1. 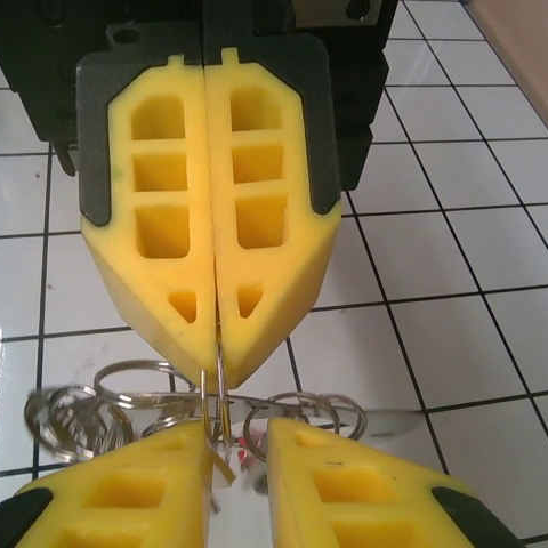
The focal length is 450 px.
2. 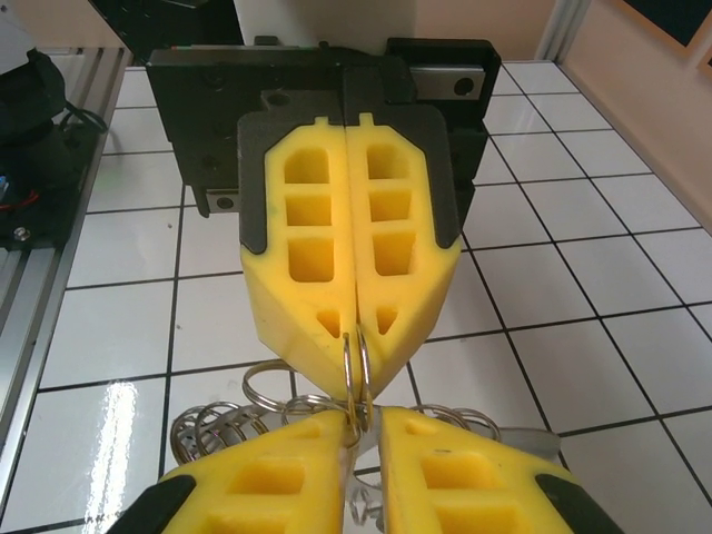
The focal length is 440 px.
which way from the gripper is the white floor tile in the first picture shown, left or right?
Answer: right
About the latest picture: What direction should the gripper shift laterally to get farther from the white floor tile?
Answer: right
